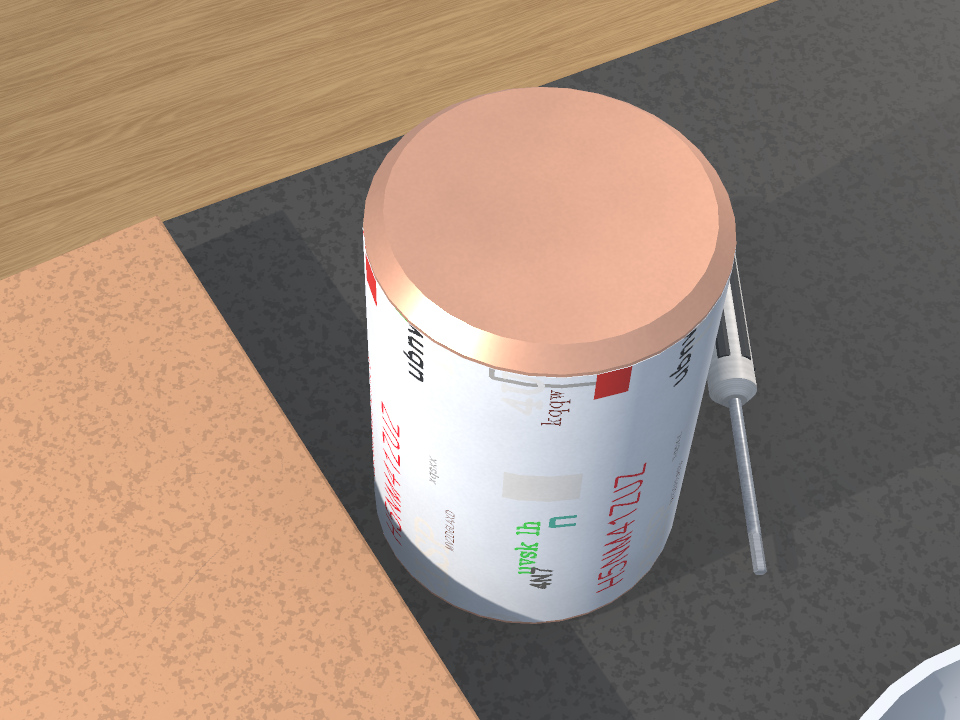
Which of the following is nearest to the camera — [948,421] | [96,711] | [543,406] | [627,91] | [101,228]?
[543,406]

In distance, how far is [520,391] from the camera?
0.33 meters

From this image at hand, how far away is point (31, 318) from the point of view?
418 millimetres

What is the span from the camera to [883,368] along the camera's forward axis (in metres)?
0.45

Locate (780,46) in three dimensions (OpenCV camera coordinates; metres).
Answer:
(0.091, -0.095, 0.522)

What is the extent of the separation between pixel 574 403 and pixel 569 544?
0.06 meters

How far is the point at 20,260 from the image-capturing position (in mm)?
1612

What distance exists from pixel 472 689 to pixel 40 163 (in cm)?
138.0

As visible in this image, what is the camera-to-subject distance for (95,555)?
38.1cm

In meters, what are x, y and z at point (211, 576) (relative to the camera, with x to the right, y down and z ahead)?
(-0.059, 0.048, 0.378)

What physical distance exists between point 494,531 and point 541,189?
77 mm

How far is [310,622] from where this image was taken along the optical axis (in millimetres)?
373

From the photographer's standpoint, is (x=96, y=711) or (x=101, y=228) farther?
(x=101, y=228)

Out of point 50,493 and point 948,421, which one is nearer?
point 50,493

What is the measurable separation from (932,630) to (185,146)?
4.523 ft

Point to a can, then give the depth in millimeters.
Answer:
[539, 345], 319 millimeters

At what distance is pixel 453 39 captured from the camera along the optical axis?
5.894 feet

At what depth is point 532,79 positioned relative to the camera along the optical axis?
1766mm
